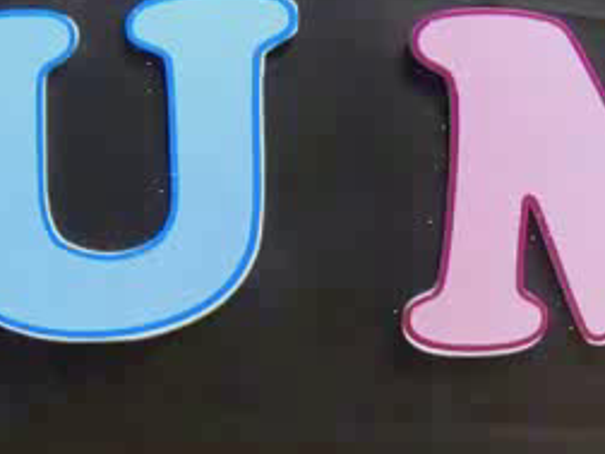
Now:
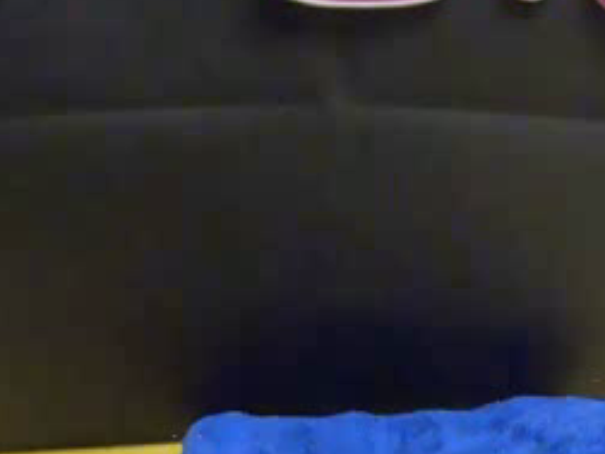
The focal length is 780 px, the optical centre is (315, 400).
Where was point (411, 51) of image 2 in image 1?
[504, 379]
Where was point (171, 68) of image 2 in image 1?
[330, 380]
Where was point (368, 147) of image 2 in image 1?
[468, 444]
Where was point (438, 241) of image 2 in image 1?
out of view
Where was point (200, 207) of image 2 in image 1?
out of view
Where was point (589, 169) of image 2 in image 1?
out of view
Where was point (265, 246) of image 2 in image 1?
out of view
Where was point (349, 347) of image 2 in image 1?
out of view
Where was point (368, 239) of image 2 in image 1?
out of view
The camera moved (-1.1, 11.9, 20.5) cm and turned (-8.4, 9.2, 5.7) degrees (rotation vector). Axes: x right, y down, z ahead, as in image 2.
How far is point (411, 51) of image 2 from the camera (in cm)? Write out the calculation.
In image 1: (504, 379)
Lens distortion: too large to triangulate
Depth ≈ 43.6 cm
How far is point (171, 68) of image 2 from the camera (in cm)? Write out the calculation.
In image 1: (330, 380)
Lens distortion: too large to triangulate
Depth ≈ 42.6 cm
